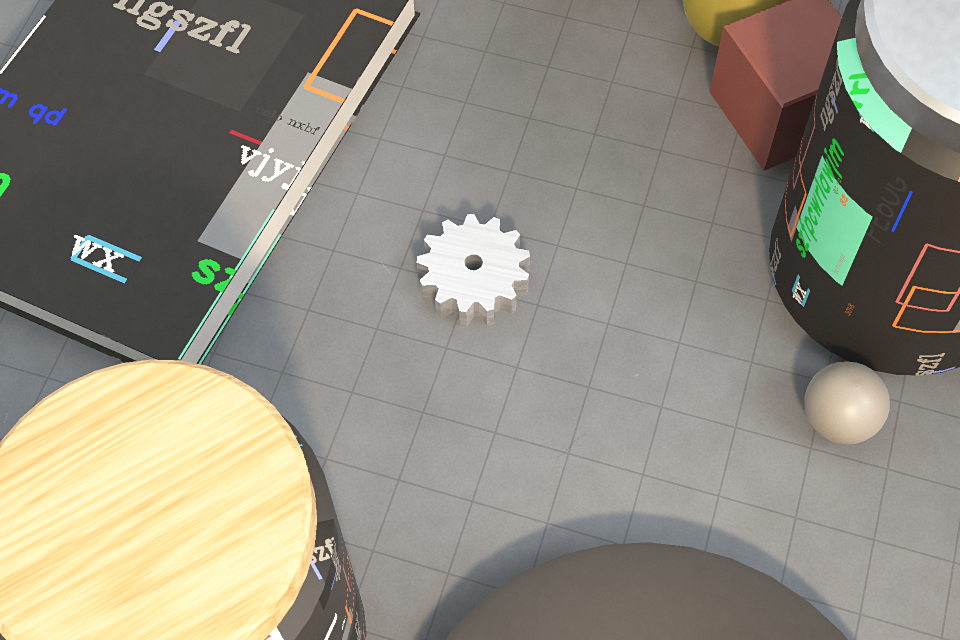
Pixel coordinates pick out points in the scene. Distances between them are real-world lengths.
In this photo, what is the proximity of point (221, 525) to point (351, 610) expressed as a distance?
0.246ft

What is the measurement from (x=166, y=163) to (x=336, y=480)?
13.4 cm

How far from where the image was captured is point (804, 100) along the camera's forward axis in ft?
1.606

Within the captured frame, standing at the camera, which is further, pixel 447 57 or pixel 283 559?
pixel 447 57

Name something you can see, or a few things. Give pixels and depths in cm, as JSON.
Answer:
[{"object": "block", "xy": [774, 74], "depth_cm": 49.3}, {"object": "gear", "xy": [473, 270], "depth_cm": 49.1}]

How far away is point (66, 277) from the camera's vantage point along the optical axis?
19.03 inches

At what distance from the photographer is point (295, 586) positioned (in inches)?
13.06

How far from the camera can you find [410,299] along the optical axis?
19.62 inches

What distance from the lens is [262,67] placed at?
525 mm

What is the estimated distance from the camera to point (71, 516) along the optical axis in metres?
0.332

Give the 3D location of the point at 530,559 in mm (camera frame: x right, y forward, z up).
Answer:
(16, 453, -77)

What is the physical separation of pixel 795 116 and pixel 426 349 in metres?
0.155

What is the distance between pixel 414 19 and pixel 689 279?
0.156 m

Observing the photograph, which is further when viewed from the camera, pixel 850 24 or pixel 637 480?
pixel 637 480

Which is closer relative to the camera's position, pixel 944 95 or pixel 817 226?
pixel 944 95

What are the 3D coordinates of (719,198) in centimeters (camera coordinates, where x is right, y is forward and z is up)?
(8.8, 51.7, 4.5)

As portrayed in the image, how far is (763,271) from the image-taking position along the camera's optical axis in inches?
19.76

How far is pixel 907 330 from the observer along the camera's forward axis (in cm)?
44.9
